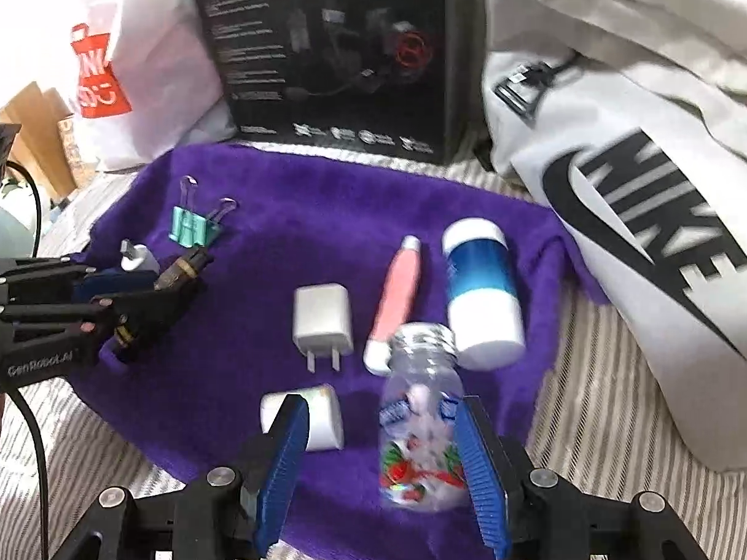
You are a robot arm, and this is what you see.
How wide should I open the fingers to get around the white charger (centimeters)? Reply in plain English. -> The real-world width of the white charger is close to 2.9 cm.
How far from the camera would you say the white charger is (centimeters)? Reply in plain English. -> The white charger has a depth from the camera of 18.4 cm.
